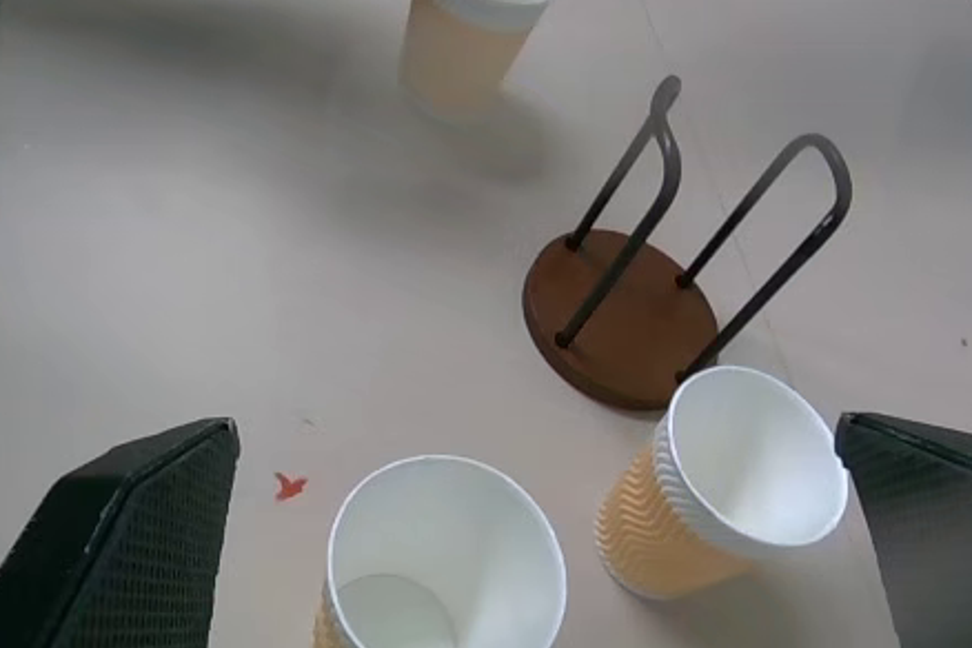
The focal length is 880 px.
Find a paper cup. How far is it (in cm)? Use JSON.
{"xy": [737, 484], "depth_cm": 35.2}
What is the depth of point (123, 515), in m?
0.073
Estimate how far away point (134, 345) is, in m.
0.355
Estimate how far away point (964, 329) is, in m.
0.533
